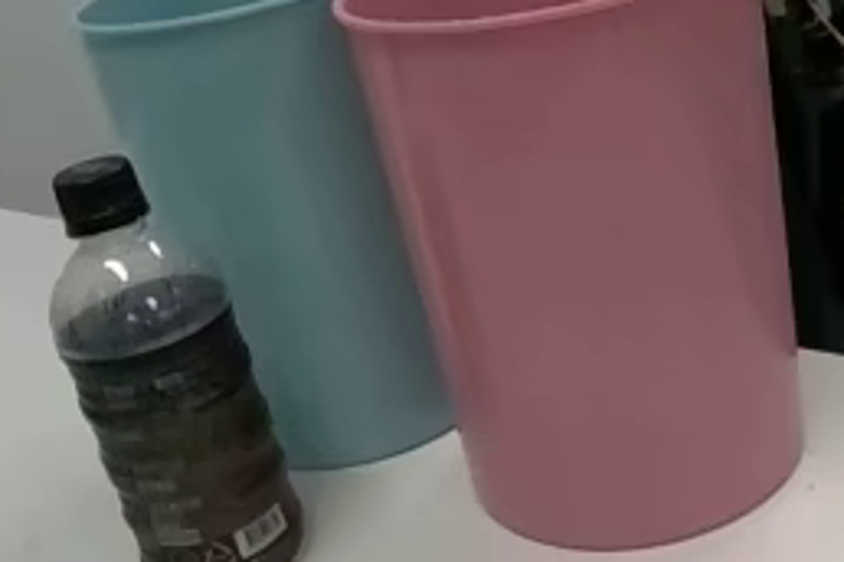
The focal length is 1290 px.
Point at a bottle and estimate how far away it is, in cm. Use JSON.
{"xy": [171, 390], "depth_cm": 48.7}
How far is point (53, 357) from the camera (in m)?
0.777
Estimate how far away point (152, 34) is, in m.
0.517
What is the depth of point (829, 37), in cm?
106.1
